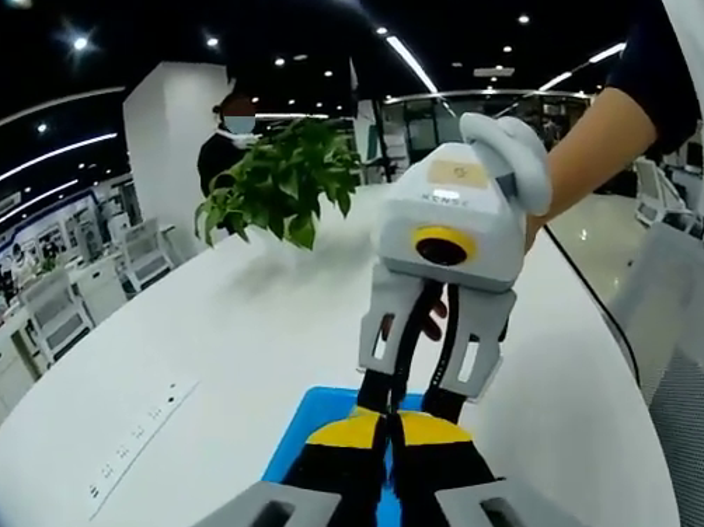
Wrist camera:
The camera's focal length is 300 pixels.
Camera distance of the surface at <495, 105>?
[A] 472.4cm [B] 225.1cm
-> A
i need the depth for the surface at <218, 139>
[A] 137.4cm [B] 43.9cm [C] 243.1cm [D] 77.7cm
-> A
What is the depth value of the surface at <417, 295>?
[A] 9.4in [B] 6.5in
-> B
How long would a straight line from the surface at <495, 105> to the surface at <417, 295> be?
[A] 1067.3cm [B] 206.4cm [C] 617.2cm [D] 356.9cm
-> C
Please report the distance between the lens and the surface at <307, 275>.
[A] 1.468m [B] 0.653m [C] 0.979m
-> B
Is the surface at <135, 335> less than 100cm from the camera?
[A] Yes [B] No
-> A
